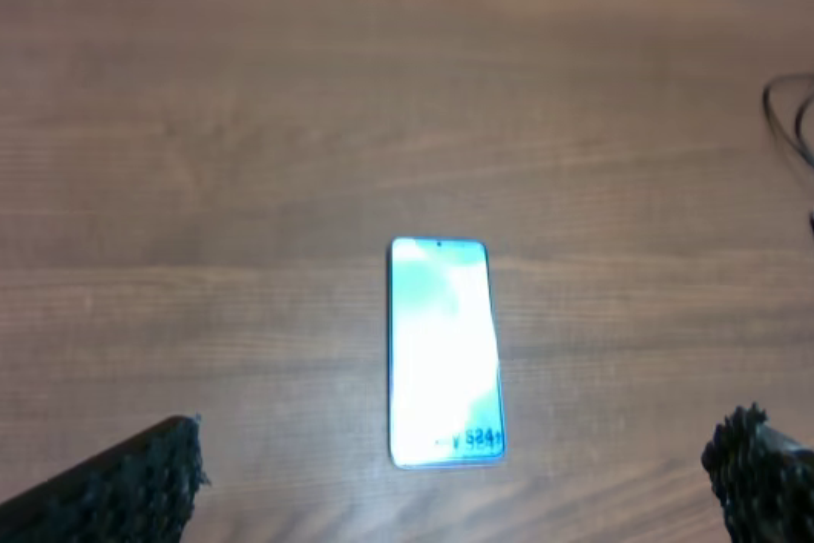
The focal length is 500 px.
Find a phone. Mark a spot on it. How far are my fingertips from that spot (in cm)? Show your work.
Where the fingertips would meet: pixel (436, 444), depth ≈ 9.5 cm
Phone: pixel (445, 373), depth ≈ 34.0 cm
Ahead = object depth - fingertip depth = 34.0 - 9.5 = 24.5 cm
Right of the fingertips ≈ 0.4 cm
Down from the fingertips ≈ 3.8 cm
Straight-line distance = sqrt(ahead^2 + right^2 + down^2) = sqrt(24.5^2 + 0.4^2 + 3.8^2) = 24.8 cm
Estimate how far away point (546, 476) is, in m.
0.331
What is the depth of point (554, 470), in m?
0.334
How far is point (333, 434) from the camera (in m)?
0.313
